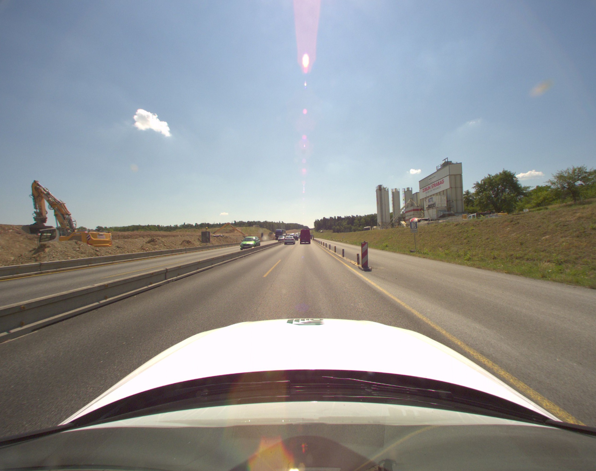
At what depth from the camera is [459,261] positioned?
12.2 m

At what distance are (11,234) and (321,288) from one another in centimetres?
4736

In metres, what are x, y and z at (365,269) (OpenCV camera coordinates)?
(2.73, 1.52, 9.70)

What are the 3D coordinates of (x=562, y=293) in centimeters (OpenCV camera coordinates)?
(656, 147, 563)

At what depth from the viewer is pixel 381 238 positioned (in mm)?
36261

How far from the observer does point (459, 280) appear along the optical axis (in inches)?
286

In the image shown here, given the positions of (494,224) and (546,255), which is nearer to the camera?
(546,255)

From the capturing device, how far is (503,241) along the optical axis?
553 inches

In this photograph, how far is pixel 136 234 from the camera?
5394 centimetres

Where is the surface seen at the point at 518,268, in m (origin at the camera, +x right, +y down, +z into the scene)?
(9.19, 1.43, 9.47)

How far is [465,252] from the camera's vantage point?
1551cm

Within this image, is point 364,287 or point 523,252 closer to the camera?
point 364,287

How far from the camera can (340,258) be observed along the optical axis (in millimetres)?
14539

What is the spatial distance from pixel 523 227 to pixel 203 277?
18.9m

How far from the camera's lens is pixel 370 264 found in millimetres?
11471

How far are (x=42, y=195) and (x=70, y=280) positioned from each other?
77.5ft

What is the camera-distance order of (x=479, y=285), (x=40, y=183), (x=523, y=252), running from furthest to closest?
(x=40, y=183) → (x=523, y=252) → (x=479, y=285)

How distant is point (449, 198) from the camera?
5463 centimetres

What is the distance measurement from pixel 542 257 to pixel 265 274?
1333 cm

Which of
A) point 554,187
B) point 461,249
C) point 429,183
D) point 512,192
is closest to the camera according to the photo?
point 461,249

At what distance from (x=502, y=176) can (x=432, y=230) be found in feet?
149

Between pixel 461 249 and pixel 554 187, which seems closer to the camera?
pixel 461 249

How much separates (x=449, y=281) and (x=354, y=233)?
184 ft
